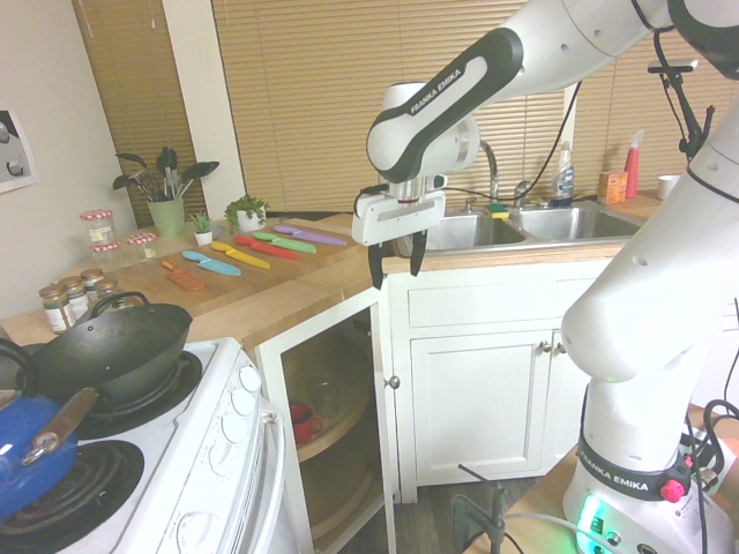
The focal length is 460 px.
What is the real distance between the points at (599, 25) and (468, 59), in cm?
13.5
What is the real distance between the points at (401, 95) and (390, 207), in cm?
17.9
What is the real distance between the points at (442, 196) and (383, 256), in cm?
15.8
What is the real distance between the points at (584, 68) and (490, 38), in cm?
10.8
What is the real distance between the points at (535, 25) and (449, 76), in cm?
10.3
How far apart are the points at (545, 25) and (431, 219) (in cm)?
41.6
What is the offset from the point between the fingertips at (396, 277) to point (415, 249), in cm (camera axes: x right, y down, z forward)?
3.6, -5.3, -0.2
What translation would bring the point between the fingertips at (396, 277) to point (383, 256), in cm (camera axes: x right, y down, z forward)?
-2.6, -3.8, -5.8
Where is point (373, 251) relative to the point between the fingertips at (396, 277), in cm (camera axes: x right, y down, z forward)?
-4.5, -4.8, -6.4
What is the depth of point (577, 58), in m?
0.49
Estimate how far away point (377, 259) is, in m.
0.82
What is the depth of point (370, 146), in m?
0.65
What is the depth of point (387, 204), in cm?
77.8
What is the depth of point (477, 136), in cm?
68.4
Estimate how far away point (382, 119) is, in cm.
62.9
